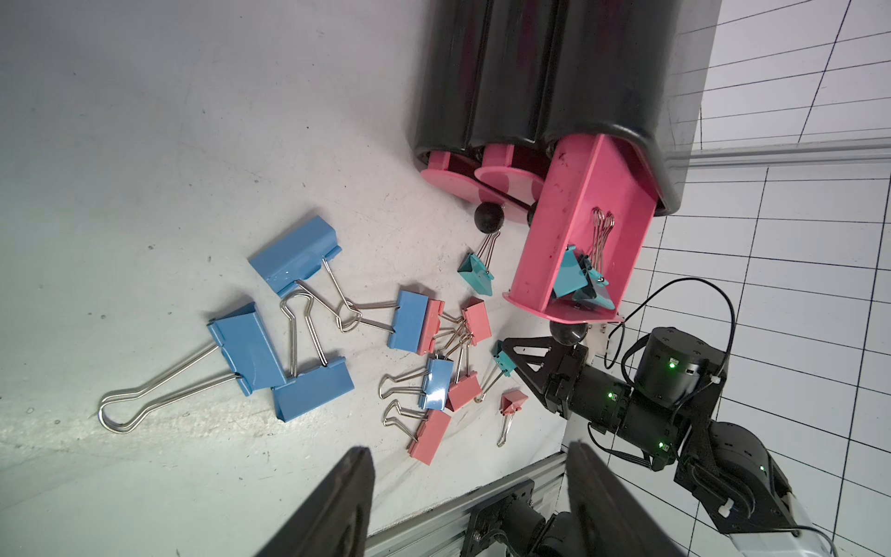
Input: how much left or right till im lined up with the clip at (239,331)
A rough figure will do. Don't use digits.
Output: left thirteen centimetres
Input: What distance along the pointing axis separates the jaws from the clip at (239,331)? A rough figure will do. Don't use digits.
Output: nine centimetres
